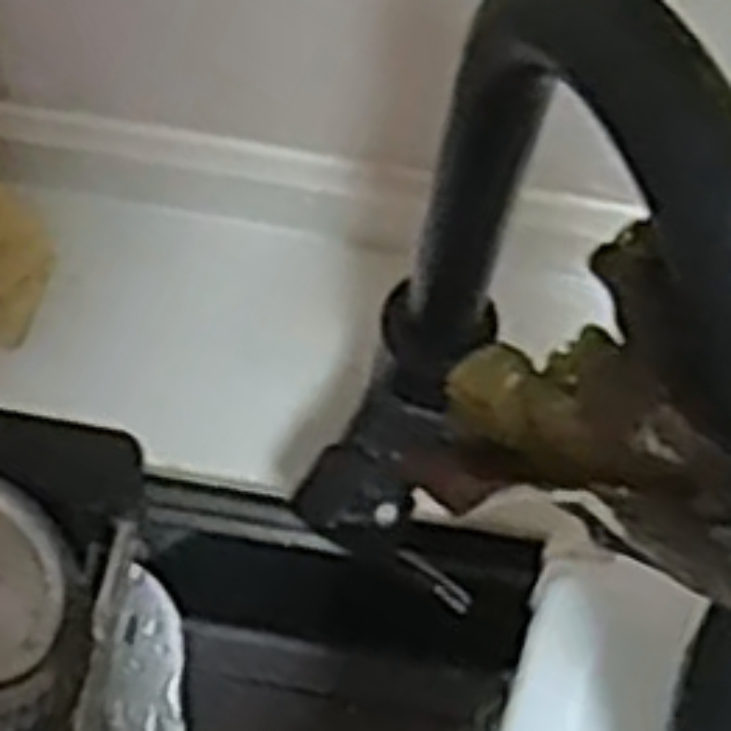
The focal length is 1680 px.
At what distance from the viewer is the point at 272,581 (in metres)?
0.894

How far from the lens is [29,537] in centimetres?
65.3

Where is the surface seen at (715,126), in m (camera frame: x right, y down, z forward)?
(0.074, -0.050, 0.368)

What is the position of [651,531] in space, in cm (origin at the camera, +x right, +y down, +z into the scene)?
(6.4, 3.7, 37.6)

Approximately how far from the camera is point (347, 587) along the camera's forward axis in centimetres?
89.7

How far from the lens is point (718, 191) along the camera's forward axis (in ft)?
1.203

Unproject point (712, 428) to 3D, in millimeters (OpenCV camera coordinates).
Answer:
(74, 14, 362)

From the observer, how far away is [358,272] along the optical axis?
2.449ft

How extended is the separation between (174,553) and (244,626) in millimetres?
62

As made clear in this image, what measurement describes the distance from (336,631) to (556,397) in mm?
522

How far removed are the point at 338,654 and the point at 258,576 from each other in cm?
6.8

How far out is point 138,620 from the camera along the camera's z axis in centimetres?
85.0

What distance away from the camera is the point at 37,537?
0.656 metres

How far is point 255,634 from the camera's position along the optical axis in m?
0.905

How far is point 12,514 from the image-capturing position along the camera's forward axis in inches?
25.65
